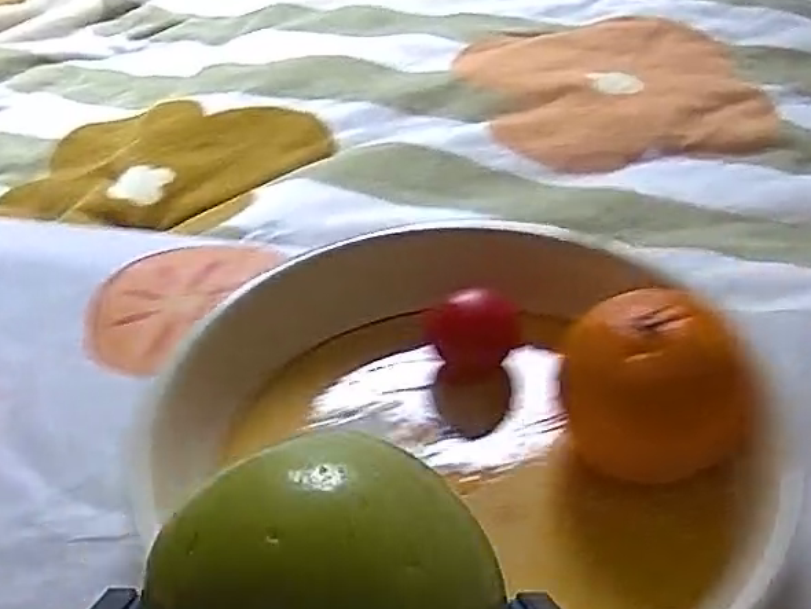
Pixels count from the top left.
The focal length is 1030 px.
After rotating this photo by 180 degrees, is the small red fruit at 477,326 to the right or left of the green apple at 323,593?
Left

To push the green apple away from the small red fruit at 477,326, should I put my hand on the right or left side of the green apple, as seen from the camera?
Right

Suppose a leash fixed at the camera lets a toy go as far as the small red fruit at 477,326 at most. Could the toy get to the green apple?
Yes

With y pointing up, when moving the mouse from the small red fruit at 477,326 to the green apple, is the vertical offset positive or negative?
Negative

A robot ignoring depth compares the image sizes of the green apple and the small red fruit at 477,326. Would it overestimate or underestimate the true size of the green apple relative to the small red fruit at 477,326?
Overestimate

